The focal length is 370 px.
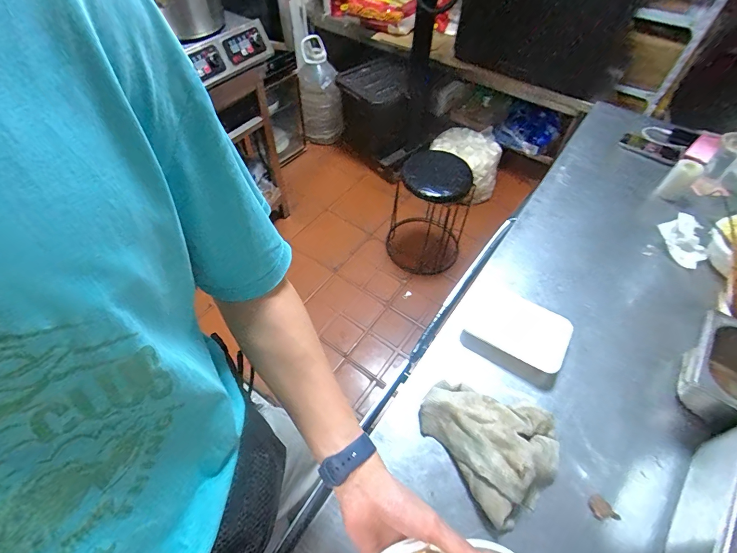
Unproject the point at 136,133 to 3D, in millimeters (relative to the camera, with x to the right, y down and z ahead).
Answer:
(-133, -82, 208)

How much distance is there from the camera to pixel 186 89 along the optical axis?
0.246m

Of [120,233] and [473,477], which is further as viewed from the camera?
[473,477]

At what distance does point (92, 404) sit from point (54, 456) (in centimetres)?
3.2

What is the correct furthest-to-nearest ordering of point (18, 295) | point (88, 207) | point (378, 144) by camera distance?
point (378, 144), point (88, 207), point (18, 295)

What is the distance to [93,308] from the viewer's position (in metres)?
0.191

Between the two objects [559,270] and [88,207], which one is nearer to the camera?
[88,207]

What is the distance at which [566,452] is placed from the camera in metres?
0.536

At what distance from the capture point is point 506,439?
49.9 centimetres

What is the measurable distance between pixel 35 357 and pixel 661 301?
0.900 metres

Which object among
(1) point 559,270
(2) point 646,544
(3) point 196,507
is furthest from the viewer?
(1) point 559,270

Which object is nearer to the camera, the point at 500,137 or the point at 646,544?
the point at 646,544

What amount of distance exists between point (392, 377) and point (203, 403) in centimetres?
121.1

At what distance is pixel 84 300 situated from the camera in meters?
0.187

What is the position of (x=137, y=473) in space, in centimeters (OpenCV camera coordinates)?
(-16.3, 13.9, 25.8)

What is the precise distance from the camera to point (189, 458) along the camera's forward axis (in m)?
0.299

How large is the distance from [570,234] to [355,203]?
4.659 feet

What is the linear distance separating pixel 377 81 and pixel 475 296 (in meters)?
1.611

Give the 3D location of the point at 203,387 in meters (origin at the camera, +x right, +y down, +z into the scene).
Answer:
(-0.134, 0.090, 0.297)

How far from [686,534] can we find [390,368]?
1.055 meters

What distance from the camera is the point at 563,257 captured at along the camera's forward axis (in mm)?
762

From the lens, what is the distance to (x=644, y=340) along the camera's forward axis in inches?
25.97

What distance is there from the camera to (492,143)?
194.9 centimetres
